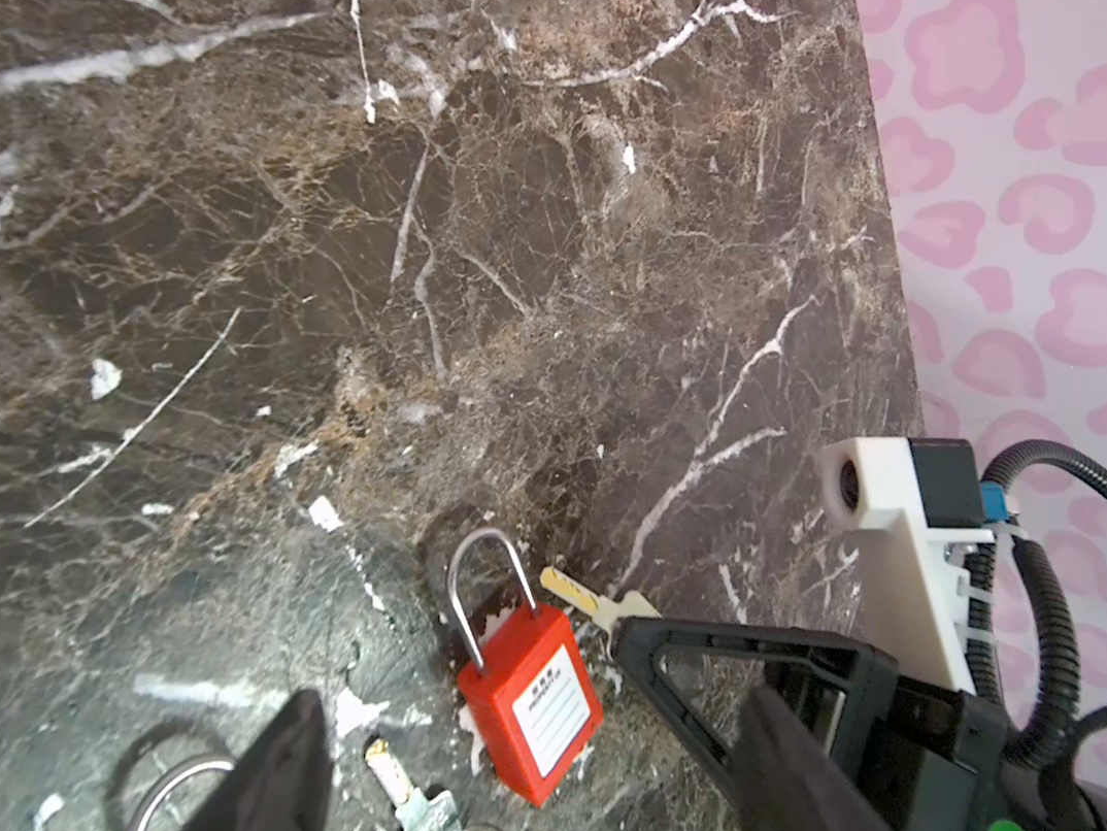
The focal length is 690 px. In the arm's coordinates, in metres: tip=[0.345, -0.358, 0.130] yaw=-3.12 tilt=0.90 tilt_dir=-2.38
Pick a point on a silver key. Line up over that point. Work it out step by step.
Silver key: pixel (433, 829)
Spot straight below the gripper: (204, 575)
Gap right in the picture ~ 0.074 m
Gap up in the picture ~ -0.088 m
Picture right, in the arm's axes = (cos(yaw), sin(yaw)) = (cos(-3.12), sin(-3.12)) = (-1.000, -0.022)
Picture up, in the arm's axes = (-sin(yaw), cos(yaw)) = (0.022, -1.000)
Move = gap right * picture right + gap up * picture up = 0.074 * (-1.000, -0.022) + (-0.088) * (0.022, -1.000) = (-0.076, 0.086) m
New position = tip + move = (0.345, -0.358) + (-0.076, 0.086) = (0.269, -0.272) m
Distance to move = sqrt((-0.076)**2 + 0.086**2) = 0.115 m
Lined up before the move (within 0.02 m)? 0.115 >= 0.02, so no
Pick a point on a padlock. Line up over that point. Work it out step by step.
Padlock: pixel (529, 691)
Spot straight below the gripper: (204, 575)
Gap right in the picture ~ 0.098 m
Gap up in the picture ~ -0.048 m
Picture right, in the arm's axes = (cos(yaw), sin(yaw)) = (cos(-3.12), sin(-3.12)) = (-1.000, -0.022)
Picture up, in the arm's axes = (-sin(yaw), cos(yaw)) = (0.022, -1.000)
Move = gap right * picture right + gap up * picture up = 0.098 * (-1.000, -0.022) + (-0.048) * (0.022, -1.000) = (-0.099, 0.046) m
New position = tip + move = (0.345, -0.358) + (-0.099, 0.046) = (0.246, -0.312) m
Distance to move = sqrt((-0.099)**2 + 0.046**2) = 0.109 m
Lined up before the move (within 0.02 m)? 0.109 >= 0.02, so no
